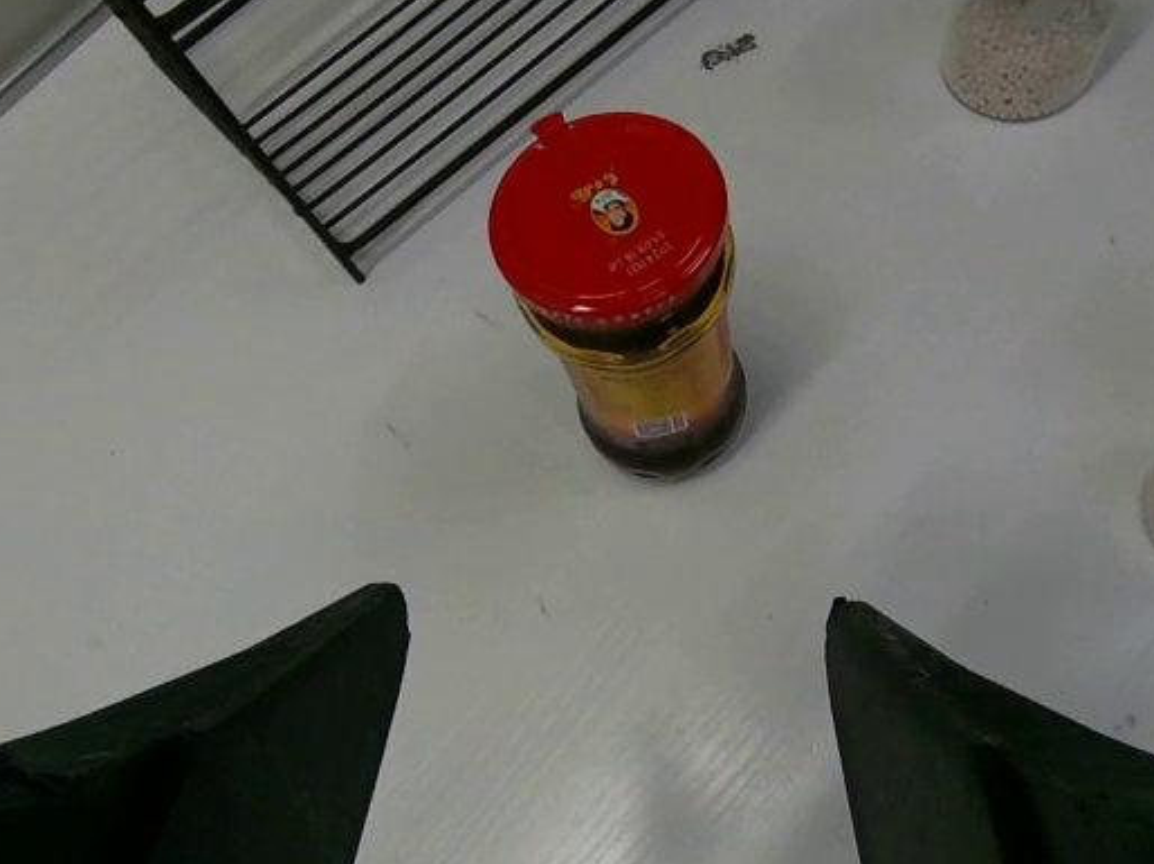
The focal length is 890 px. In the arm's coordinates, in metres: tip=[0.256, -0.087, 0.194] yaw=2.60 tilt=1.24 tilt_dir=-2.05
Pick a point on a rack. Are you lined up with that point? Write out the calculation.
Rack: at (389, 88)
Going straight down, the gripper lands at: (713, 735)
Error right in the picture ≈ -0.157 m
Error up in the picture ≈ 0.316 m
Picture right, in the arm's axes = (cos(yaw), sin(yaw)) = (cos(2.60), sin(2.60)) = (-0.857, 0.516)
Picture up, in the arm's axes = (-sin(yaw), cos(yaw)) = (-0.516, -0.857)
Move = error right × picture right + error up × picture up = -0.157 × (-0.857, 0.516) + 0.316 × (-0.516, -0.857) = (-0.029, -0.352) m
Goal = tip + move = (0.256, -0.087) + (-0.029, -0.352) = (0.227, -0.439) m
Distance to move = √((-0.029)² + (-0.352)²) = 0.353 m
Lined up (within 0.02 m)? 0.353 ≥ 0.02, so no
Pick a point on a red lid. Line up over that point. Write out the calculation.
Red lid: at (609, 212)
Going straight down, the gripper lands at: (713, 735)
Error right in the picture ≈ -0.013 m
Error up in the picture ≈ 0.122 m
Picture right, in the arm's axes = (cos(yaw), sin(yaw)) = (cos(2.60), sin(2.60)) = (-0.857, 0.516)
Picture up, in the arm's axes = (-sin(yaw), cos(yaw)) = (-0.516, -0.857)
Move = error right × picture right + error up × picture up = -0.013 × (-0.857, 0.516) + 0.122 × (-0.516, -0.857) = (-0.052, -0.111) m
Goal = tip + move = (0.256, -0.087) + (-0.052, -0.111) = (0.204, -0.198) m
Distance to move = √((-0.052)² + (-0.111)²) = 0.123 m
Already lined up (within 0.02 m)? 0.123 ≥ 0.02, so no
